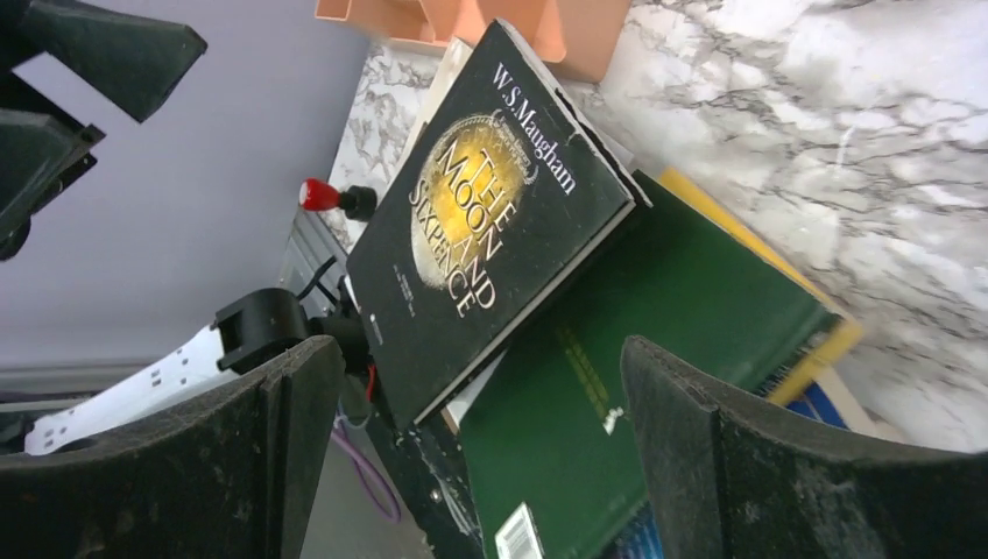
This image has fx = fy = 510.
Are my fingertips within 5 centimeters of the black book at (513, 192)? Return a boolean.
false
Compute the lateral displacement of the green book at (680, 288) from the center of the fingertips.
right 9 centimeters
how much further does the gripper need to advance to be level with the green book at (680, 288)
approximately 7 centimeters
